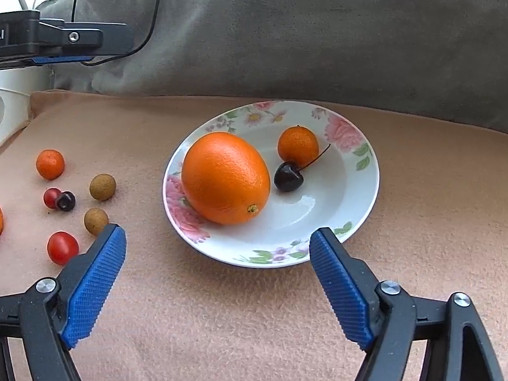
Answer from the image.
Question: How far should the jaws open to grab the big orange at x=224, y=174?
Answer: 7.0 centimeters.

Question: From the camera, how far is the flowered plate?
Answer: 20.7 centimeters.

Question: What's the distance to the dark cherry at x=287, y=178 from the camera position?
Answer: 22.6 centimeters.

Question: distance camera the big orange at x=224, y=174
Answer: 19.0 centimeters.

